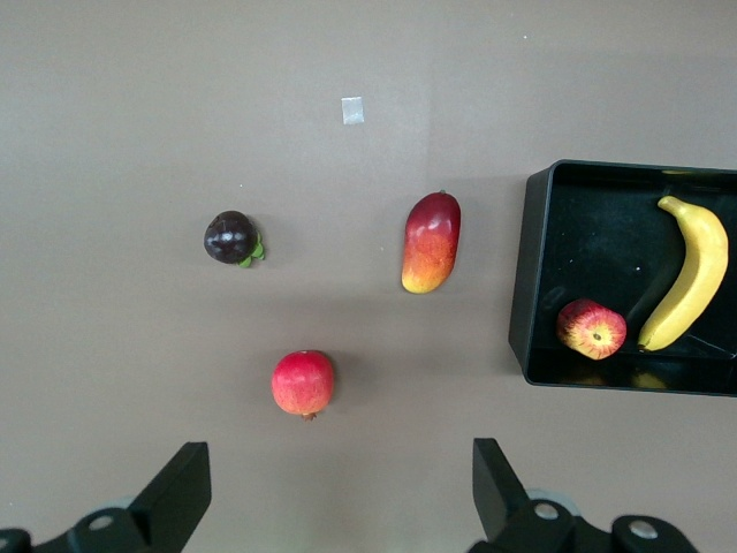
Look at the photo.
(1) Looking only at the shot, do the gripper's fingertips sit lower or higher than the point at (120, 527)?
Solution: Higher.
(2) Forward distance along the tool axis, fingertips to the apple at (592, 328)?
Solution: Approx. 0.347 m.
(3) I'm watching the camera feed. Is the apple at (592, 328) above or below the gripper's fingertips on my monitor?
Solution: Above.
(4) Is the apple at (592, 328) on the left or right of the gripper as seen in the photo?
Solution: Right.
